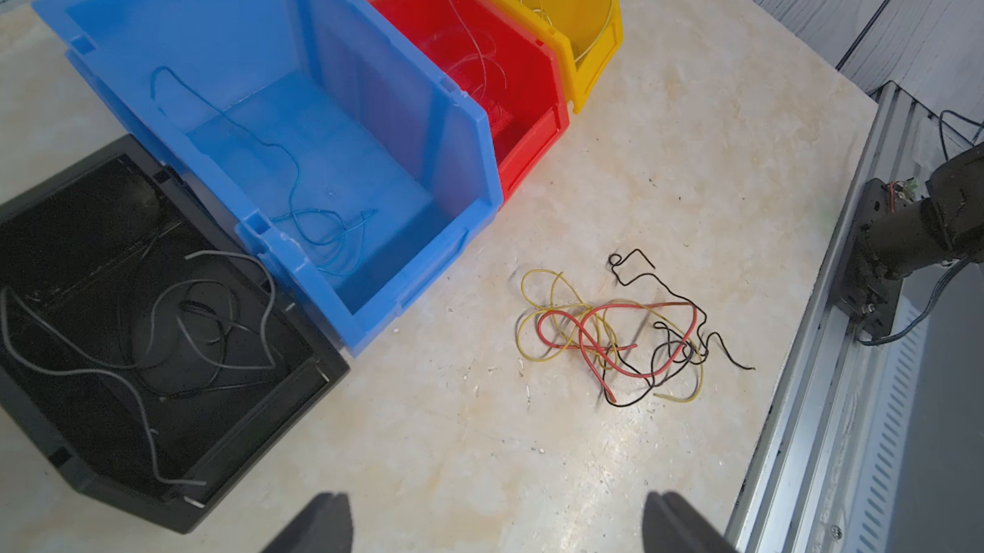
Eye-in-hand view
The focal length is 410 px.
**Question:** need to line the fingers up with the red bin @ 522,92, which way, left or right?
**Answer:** right

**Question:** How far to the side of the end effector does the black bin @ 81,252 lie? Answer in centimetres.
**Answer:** left 25.4 cm

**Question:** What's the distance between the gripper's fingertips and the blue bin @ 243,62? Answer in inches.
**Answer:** about 14.0 in

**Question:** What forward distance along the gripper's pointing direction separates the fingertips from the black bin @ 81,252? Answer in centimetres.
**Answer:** about 17.1 cm

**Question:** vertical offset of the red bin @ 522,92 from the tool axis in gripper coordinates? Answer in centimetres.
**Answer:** up 5.7 cm

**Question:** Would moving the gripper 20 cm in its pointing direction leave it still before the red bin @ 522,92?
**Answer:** yes

